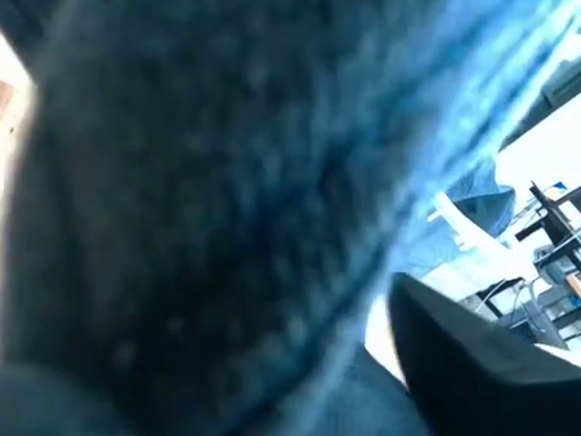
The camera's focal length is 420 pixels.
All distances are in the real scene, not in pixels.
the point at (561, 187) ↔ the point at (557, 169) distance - 168.9 cm
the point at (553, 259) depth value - 308.9 cm
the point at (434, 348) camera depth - 7.7 cm
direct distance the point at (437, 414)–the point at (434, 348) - 1.2 cm
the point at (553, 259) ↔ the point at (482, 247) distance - 337.1 cm
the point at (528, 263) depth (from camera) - 36.7 cm
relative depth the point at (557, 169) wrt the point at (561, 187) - 139.6 cm
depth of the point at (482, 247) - 30.4 cm
